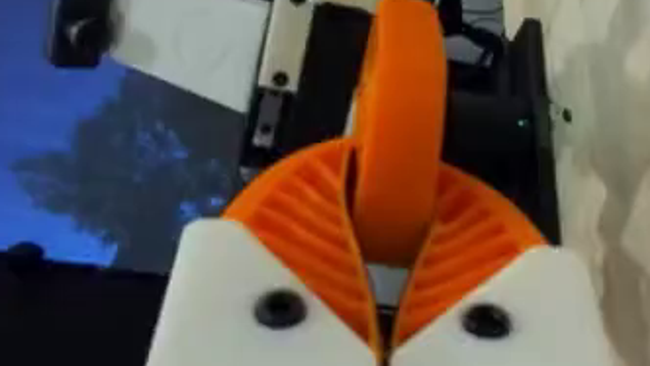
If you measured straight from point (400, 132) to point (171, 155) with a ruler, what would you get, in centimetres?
About 236.4 cm
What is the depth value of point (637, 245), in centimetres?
About 34.5 cm
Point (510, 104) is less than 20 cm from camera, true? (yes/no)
No
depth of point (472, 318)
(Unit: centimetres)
About 14.0 cm
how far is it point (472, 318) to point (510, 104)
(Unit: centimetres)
About 36.4 cm
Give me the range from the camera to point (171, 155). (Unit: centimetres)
About 246.6 cm
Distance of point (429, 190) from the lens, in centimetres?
About 16.8 cm
